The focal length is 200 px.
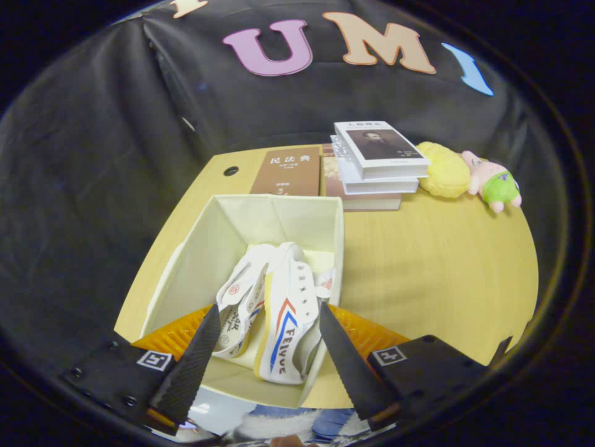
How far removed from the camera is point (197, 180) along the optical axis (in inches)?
25.88

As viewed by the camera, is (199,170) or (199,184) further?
(199,170)

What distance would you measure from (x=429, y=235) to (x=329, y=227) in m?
0.25

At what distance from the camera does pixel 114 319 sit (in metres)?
0.41

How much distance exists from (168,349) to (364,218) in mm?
426

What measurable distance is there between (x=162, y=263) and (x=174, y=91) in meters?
0.81

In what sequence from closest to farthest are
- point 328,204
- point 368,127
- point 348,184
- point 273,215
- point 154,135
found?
point 328,204 < point 273,215 < point 348,184 < point 368,127 < point 154,135

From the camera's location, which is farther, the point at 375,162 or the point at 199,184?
the point at 199,184

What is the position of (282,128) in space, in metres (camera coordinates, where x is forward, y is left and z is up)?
(0.776, 0.052, 0.461)

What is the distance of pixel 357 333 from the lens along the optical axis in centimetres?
9.8

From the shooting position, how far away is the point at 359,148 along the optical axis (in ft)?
1.39

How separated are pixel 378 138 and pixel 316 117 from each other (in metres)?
0.37

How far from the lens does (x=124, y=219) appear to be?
1.706 ft

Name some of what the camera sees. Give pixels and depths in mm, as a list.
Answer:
- table [428, 261]: 335 mm
- box [193, 261]: 247 mm

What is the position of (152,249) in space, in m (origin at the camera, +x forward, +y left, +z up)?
(0.457, 0.399, -0.081)

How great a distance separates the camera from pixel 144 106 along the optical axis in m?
0.49

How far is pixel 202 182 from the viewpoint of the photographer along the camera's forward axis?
0.64 metres

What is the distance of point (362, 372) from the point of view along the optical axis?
62 mm
